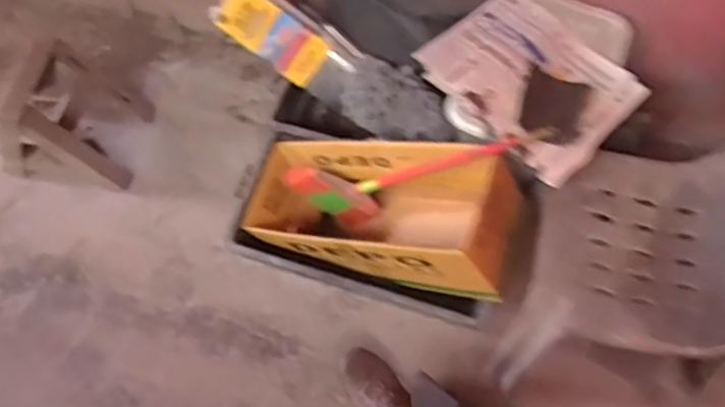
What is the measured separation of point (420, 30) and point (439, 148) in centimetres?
27.3

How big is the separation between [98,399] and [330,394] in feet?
1.645

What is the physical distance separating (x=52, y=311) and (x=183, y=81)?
72.9 centimetres

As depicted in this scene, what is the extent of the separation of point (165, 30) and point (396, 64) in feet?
2.660

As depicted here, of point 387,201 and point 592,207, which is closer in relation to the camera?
point 592,207

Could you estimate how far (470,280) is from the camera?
115.4cm

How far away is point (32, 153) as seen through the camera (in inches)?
60.45

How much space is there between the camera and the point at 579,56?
1.216 meters

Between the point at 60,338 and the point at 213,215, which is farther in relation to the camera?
the point at 213,215

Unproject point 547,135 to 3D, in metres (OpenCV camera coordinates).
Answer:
(0.323, -0.118, 1.094)

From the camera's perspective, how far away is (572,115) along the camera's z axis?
118.7 cm

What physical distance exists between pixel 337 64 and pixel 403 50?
0.173 meters

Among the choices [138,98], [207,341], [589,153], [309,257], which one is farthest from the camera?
[138,98]

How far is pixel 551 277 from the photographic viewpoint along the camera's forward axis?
1.100 metres

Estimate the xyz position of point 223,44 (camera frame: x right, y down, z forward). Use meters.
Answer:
(-0.389, -0.446, 1.751)

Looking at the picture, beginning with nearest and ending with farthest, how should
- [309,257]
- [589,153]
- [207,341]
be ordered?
1. [589,153]
2. [309,257]
3. [207,341]

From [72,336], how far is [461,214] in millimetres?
898

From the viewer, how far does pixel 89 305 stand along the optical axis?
4.618ft

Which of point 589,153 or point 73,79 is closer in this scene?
point 589,153

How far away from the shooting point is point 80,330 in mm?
1392

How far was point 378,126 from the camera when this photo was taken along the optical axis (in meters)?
1.414

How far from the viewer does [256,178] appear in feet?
4.473

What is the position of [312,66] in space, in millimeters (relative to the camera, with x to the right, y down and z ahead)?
(-117, -317, 1451)
